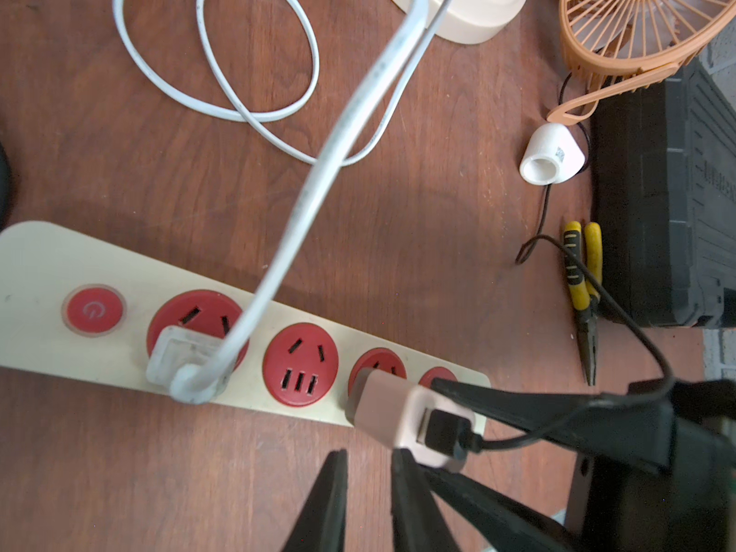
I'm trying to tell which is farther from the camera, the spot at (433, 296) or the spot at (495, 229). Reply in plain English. The spot at (495, 229) is deeper.
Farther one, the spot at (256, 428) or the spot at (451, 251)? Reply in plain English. Farther: the spot at (451, 251)
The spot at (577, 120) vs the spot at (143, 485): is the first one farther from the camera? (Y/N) Y
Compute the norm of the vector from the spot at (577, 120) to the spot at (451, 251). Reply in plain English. I get 20.2 centimeters.
